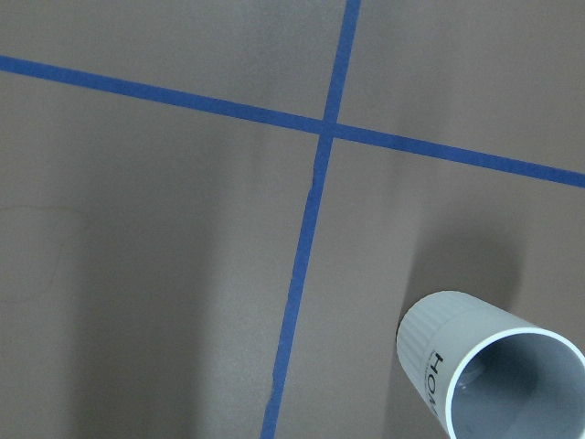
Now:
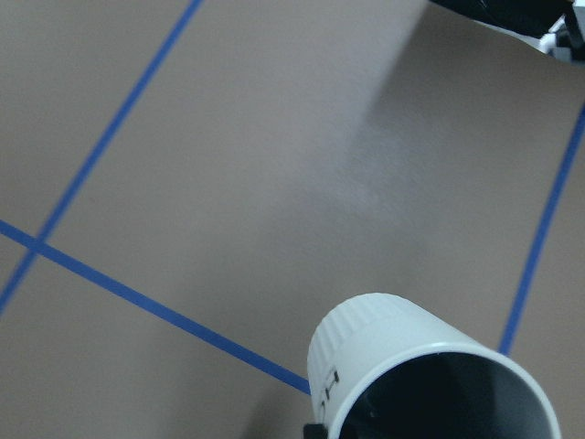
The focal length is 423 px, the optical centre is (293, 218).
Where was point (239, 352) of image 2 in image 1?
[43, 77]
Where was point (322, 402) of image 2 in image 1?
moved
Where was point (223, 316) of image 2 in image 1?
[10, 40]
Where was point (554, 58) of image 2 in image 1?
out of view
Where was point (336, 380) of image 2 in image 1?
moved
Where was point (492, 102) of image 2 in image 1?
out of view
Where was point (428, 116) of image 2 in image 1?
out of view
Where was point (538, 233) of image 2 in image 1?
out of view
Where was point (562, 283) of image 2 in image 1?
out of view
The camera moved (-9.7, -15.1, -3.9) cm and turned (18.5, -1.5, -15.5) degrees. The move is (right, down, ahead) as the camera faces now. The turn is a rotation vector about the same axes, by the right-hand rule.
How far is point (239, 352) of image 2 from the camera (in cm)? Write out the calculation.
Same point in image 1: (43, 77)
Lens distortion: small
Without the rotation = (43, 77) rotated by (-18.5, 1.5, 15.5) degrees = (100, 164)
Disparity in y = 164 - 352 = -188 px
Pixels from centre = 164 - 218 = -54 px
Depth = (focal length × move down - pixels from centre × move ahead) / disparity = (423 × (-15.1) - (-54) × (-3.9)) / (-188) = (-6387.3 - 210.6) / (-188) = -6597.9 / (-188) = 35.1 cm
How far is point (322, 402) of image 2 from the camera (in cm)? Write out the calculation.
Same point in image 1: it moved, so can't triangulate
Estimated depth ≈ 16.4 cm
